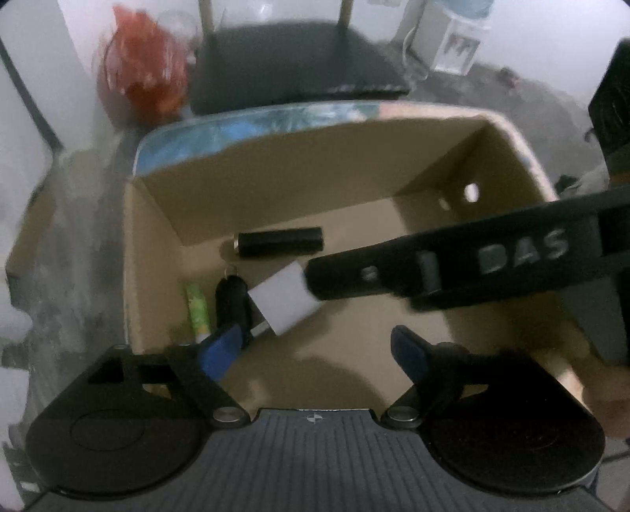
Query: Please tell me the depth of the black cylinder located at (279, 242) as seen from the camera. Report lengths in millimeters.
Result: 250 millimeters.
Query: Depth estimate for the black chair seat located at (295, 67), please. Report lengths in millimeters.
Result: 466 millimeters.
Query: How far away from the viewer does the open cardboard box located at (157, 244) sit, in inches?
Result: 7.3 inches.
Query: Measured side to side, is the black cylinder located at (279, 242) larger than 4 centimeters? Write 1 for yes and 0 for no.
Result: 0
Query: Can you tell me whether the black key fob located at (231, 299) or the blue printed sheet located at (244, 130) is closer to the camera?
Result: The black key fob.
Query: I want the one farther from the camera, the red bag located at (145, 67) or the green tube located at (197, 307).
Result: The red bag.
